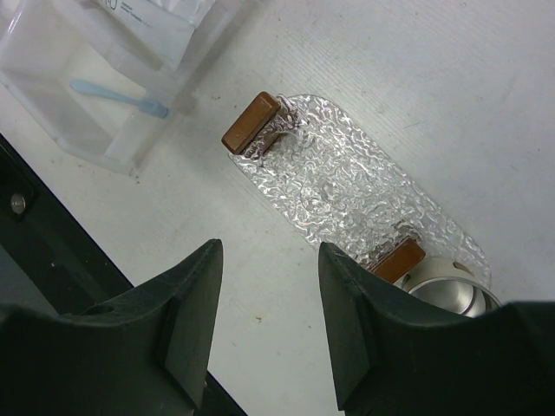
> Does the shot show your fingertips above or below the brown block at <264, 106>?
Below
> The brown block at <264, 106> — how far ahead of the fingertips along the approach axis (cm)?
17.1 cm
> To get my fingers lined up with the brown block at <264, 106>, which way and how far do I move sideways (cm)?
Left 0.6 cm
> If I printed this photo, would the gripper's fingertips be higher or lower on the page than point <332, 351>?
Higher
